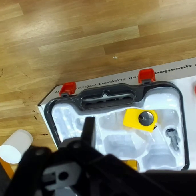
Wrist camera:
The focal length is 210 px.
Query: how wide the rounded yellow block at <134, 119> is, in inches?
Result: I'd estimate 1.6 inches.
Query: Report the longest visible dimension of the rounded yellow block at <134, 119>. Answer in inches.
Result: I make the rounded yellow block at <134, 119> about 2.6 inches.
